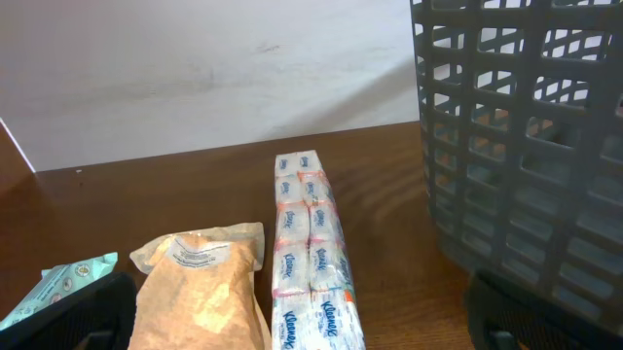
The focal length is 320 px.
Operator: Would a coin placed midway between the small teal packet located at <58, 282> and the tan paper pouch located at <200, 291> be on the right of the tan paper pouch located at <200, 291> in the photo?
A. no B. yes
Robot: A
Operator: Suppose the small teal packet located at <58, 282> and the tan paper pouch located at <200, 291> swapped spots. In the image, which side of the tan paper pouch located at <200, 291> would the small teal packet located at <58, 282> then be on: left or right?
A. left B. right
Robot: B
